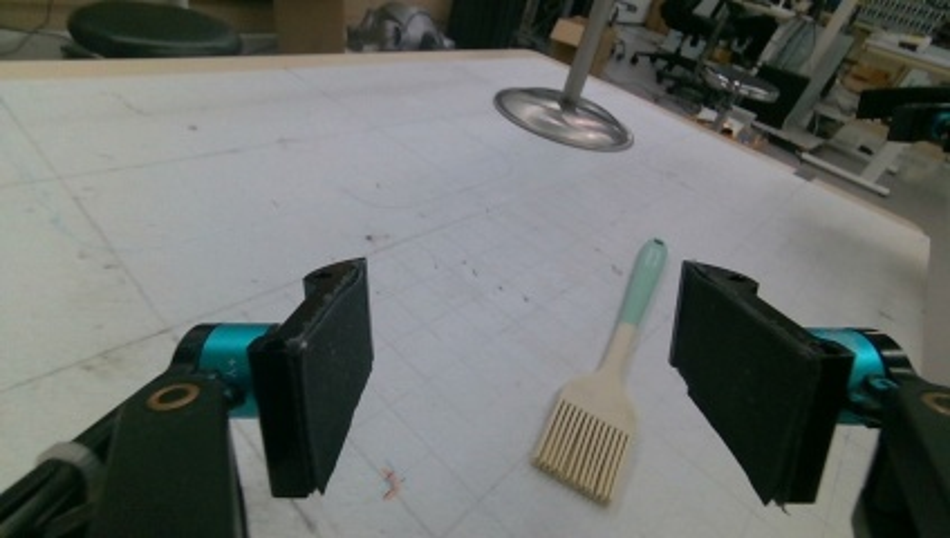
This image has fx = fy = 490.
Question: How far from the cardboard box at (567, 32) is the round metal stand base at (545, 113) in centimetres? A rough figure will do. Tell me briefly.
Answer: Best guess: 261 centimeters.

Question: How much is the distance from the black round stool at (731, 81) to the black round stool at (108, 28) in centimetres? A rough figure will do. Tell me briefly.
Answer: Close to 205 centimeters.

